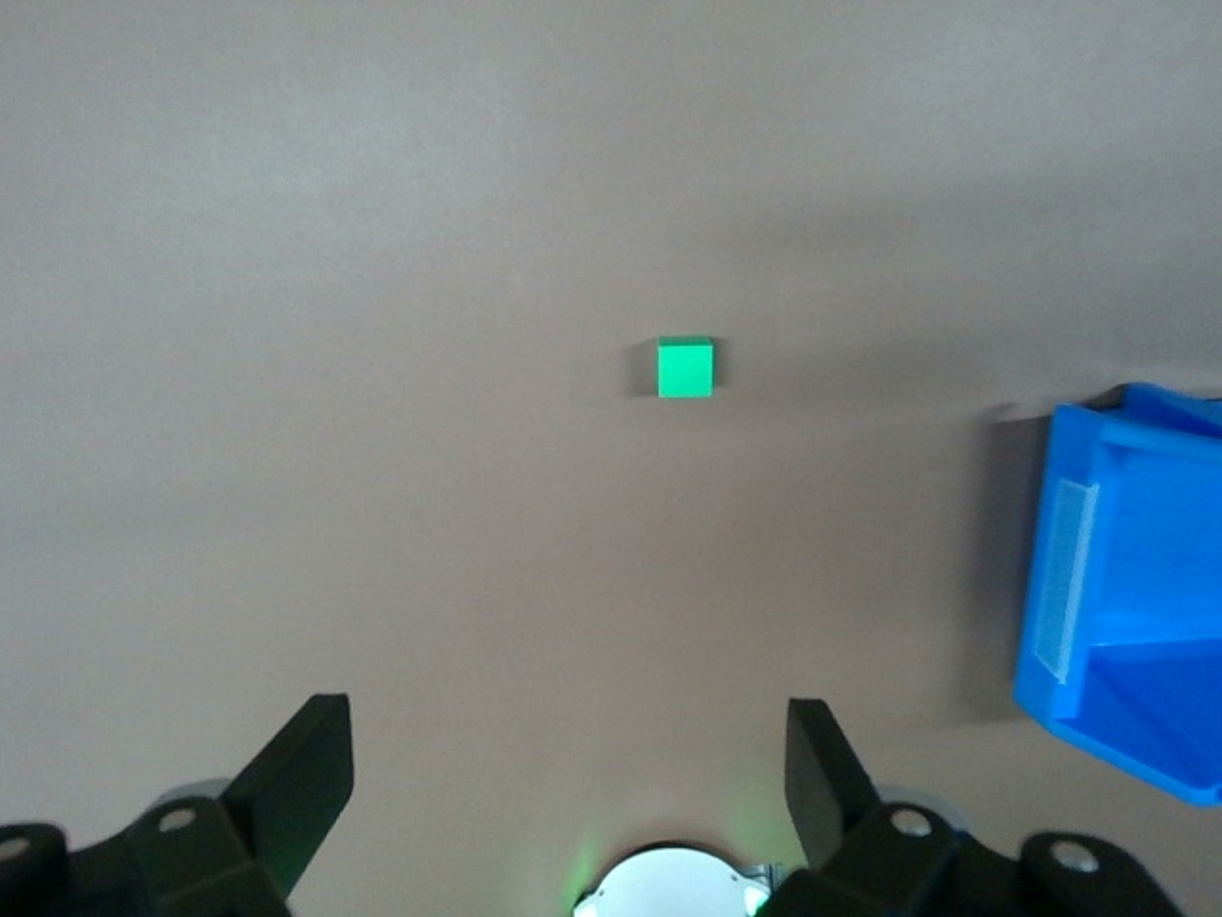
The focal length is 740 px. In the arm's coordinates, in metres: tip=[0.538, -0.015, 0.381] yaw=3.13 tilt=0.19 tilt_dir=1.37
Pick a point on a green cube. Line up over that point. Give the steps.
Green cube: pixel (684, 358)
Spot straight below the gripper: (620, 409)
Offset right in the picture ~ 0.045 m
Offset up in the picture ~ 0.040 m
Picture right, in the arm's axes = (cos(yaw), sin(yaw)) = (cos(3.13), sin(3.13)) = (-1.000, 0.012)
Picture up, in the arm's axes = (-sin(yaw), cos(yaw)) = (-0.012, -1.000)
Move = offset right * picture right + offset up * picture up = 0.045 * (-1.000, 0.012) + 0.040 * (-0.012, -1.000) = (-0.045, -0.039) m
Goal = tip + move = (0.538, -0.015) + (-0.045, -0.039) = (0.493, -0.054) m
Distance to move = sqrt((-0.045)**2 + (-0.039)**2) = 0.060 m
Lined up to begin with (within 0.02 m)? 0.060 >= 0.02, so no
